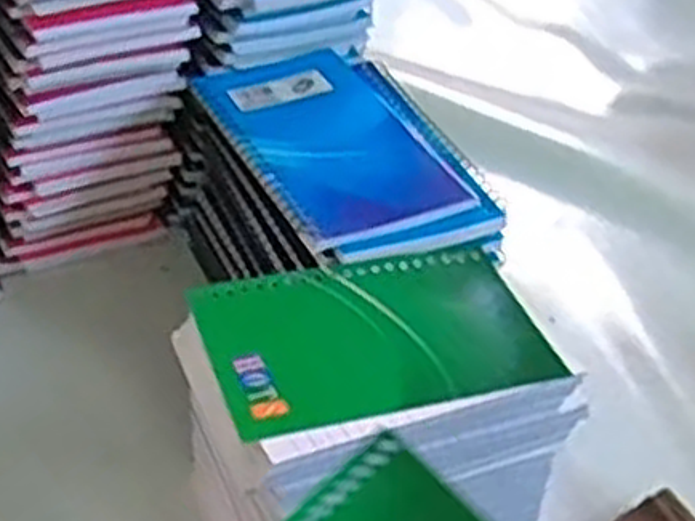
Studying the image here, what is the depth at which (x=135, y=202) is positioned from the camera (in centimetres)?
57.9

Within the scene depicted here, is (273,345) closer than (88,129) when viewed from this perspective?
Yes

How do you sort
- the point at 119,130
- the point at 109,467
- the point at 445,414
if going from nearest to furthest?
1. the point at 445,414
2. the point at 109,467
3. the point at 119,130

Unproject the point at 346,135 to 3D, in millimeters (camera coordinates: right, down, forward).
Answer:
(-1, -58, 514)

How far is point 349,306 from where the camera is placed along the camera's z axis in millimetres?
440

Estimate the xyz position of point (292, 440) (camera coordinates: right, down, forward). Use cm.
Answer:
(-1.9, 6.2, 38.1)

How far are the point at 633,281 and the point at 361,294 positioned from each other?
243mm

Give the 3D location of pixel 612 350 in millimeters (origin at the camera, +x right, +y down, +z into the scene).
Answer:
(136, 46, 586)

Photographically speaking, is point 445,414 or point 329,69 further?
point 329,69

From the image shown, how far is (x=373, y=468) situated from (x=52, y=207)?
28.9 cm

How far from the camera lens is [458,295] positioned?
1.480 ft

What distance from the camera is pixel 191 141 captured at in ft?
1.888

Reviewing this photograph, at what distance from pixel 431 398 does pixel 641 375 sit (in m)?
0.210

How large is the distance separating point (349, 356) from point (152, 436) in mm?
136

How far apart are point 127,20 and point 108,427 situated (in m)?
0.191

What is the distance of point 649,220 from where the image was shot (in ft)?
2.259

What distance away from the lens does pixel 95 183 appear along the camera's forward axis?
1.819ft

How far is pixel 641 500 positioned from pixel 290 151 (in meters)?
0.217

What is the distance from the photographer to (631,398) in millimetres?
562

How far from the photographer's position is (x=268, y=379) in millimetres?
404

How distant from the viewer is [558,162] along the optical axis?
72.2 centimetres

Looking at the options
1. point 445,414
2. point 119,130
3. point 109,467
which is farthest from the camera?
point 119,130
